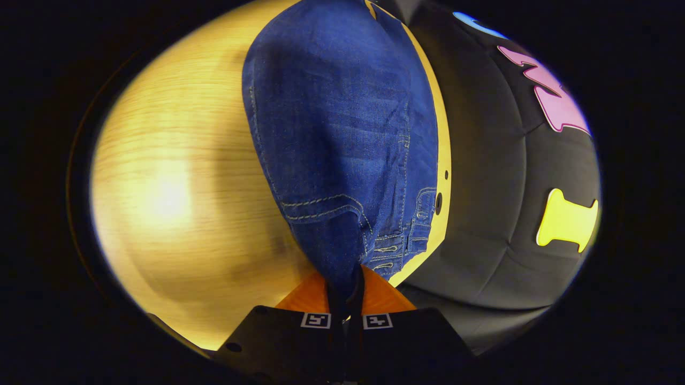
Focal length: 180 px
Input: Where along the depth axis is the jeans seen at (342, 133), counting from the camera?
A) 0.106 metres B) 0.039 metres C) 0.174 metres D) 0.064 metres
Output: A) 0.106 metres
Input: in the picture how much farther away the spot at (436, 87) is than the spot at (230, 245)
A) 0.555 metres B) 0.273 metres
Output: B) 0.273 metres
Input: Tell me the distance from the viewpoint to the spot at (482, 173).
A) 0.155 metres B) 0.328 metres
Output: B) 0.328 metres
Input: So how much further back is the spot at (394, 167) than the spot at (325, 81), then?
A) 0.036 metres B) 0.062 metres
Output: B) 0.062 metres
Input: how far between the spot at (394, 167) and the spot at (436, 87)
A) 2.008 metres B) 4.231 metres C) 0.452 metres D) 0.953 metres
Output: C) 0.452 metres
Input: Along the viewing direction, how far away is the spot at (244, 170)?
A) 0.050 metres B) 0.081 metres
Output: B) 0.081 metres
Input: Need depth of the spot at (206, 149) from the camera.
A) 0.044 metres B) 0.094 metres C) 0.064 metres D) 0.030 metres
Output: C) 0.064 metres
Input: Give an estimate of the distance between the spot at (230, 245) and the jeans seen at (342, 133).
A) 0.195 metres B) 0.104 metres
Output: B) 0.104 metres
